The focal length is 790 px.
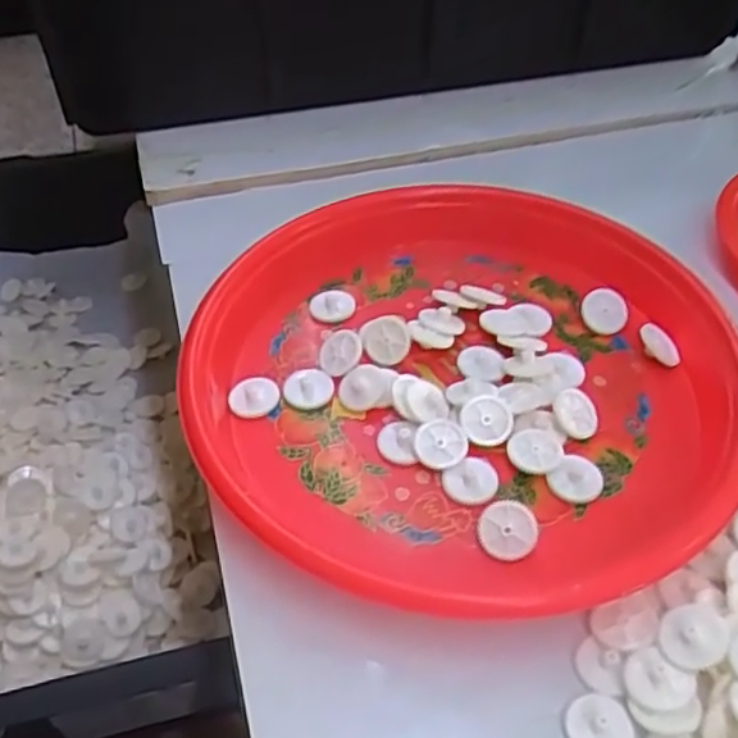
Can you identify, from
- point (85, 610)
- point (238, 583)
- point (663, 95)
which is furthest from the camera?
point (663, 95)

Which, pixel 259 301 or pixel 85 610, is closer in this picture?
pixel 259 301

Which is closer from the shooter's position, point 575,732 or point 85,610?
point 575,732

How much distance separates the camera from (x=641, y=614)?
27.3 centimetres

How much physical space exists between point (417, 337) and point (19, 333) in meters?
0.450

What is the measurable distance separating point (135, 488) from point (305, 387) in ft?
0.718

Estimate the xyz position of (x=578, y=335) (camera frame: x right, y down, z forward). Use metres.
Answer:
(0.101, -0.016, 0.380)

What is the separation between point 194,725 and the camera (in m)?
0.506

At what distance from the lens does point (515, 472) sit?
0.320m

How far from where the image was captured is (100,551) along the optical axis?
481 mm

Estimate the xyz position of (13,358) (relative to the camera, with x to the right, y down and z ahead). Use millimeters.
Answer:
(-292, -9, 647)

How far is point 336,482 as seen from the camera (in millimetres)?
320

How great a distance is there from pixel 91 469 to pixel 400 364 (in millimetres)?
265

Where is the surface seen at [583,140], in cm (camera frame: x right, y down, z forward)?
(13.3, -14.2, 48.9)

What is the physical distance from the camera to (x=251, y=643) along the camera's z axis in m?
0.278

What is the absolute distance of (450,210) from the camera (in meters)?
0.401

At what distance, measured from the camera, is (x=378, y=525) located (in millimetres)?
307

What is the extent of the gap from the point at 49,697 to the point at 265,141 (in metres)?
0.334

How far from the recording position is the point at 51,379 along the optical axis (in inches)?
24.67

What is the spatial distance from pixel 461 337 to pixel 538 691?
0.526 ft

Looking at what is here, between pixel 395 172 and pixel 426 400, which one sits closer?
pixel 426 400

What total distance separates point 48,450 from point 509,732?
379 mm

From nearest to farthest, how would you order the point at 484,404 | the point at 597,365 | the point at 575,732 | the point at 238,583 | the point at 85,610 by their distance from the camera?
the point at 575,732
the point at 238,583
the point at 484,404
the point at 597,365
the point at 85,610
